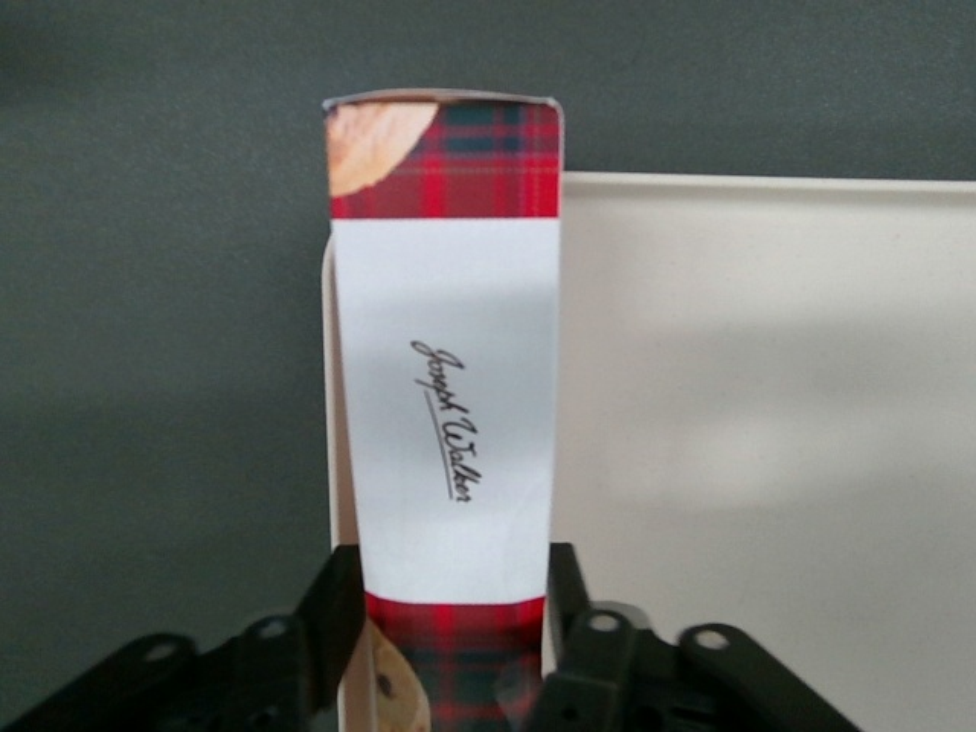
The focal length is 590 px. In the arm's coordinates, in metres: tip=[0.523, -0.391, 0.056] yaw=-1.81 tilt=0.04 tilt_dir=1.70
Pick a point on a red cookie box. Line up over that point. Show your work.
Red cookie box: pixel (446, 380)
Going straight down, the gripper lands at: (448, 563)
Error right in the image ≈ 0.003 m
Error up in the image ≈ 0.057 m
Image right, in the arm's axes = (cos(yaw), sin(yaw)) = (cos(-1.81), sin(-1.81)) = (-0.237, -0.972)
Image up, in the arm's axes = (-sin(yaw), cos(yaw)) = (0.972, -0.237)
Move = error right × image right + error up × image up = 0.003 × (-0.237, -0.972) + 0.057 × (0.972, -0.237) = (0.055, -0.016) m
New position = tip + move = (0.523, -0.391) + (0.055, -0.016) = (0.578, -0.407) m
Length of the move = √(0.055² + (-0.016)²) = 0.057 m
Lined up to begin with (within 0.02 m)? 0.057 ≥ 0.02, so no
